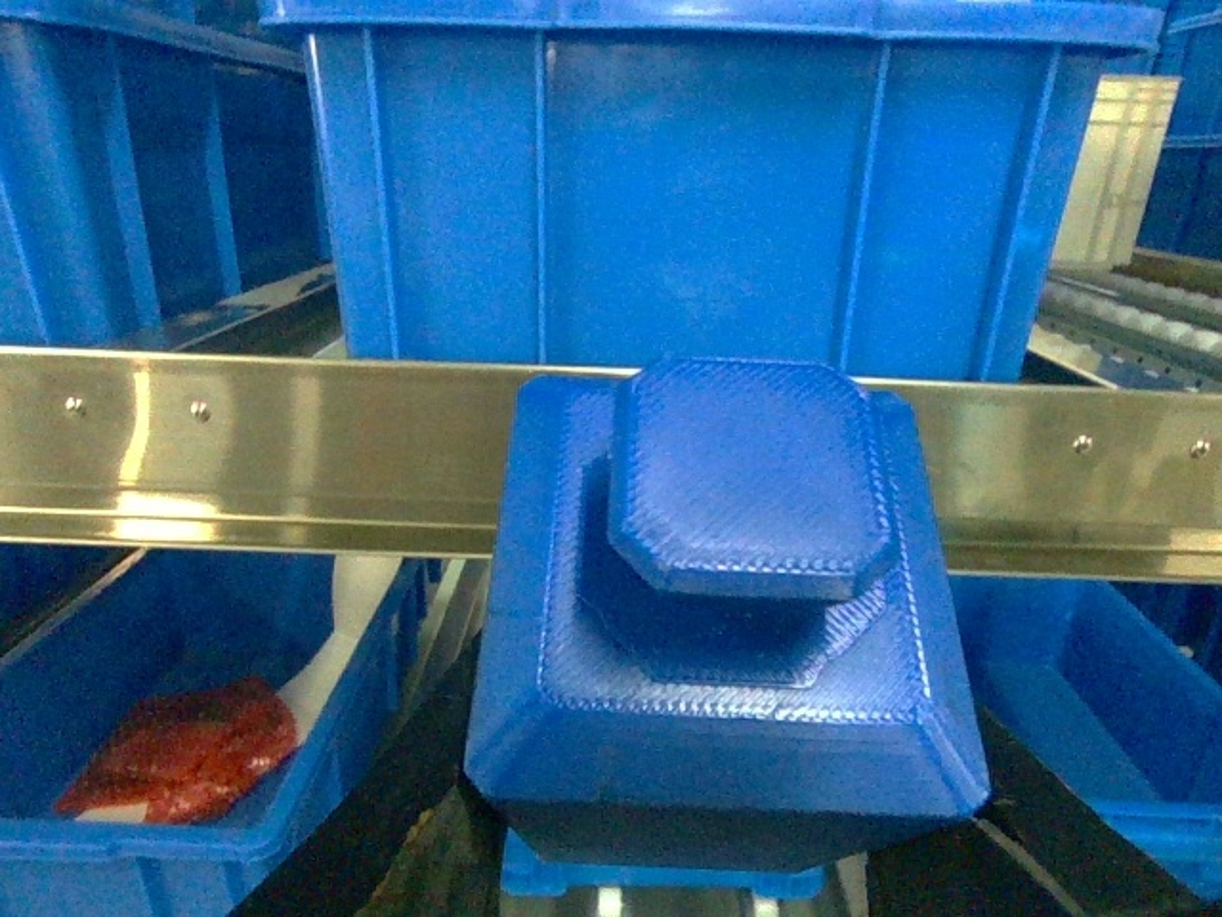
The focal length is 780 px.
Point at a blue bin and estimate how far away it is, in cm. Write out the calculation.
Position in the image: (625, 182)
Endpoints: (324, 180), (1065, 191)
Size in pixels = √((1065 − 324)² + (191 − 180)²) = 741 px
True size ≈ 30.6 cm
Depth = focal length × true size / size in pixels = 780 × 30.6 / 741 = 32.2 cm
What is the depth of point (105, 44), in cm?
35.2
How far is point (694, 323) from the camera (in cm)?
33.7
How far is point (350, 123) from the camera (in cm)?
30.4
